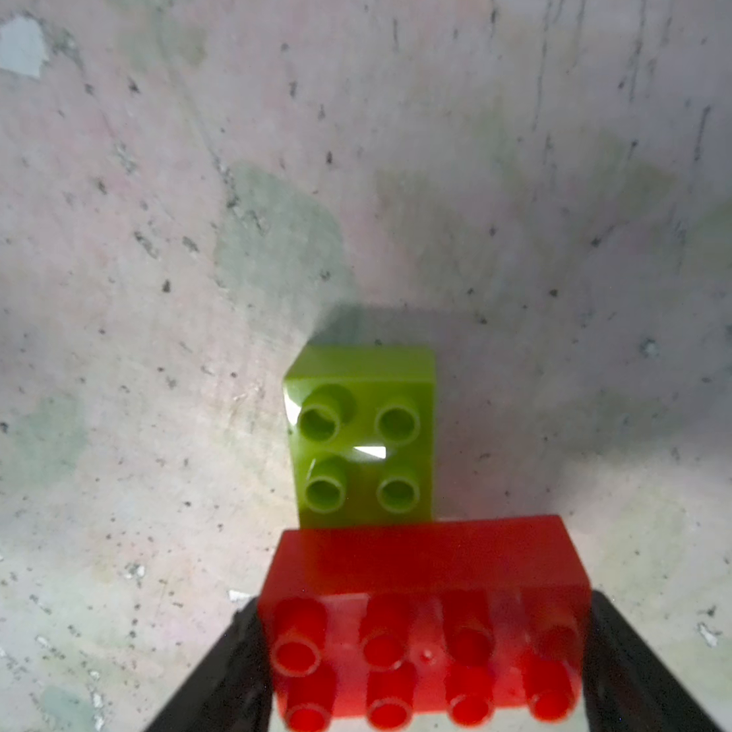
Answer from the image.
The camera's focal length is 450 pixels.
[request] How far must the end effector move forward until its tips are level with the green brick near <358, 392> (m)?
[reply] 0.010 metres
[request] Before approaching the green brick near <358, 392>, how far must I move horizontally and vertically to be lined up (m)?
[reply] Left: 0.011 metres, then up: 0.045 metres
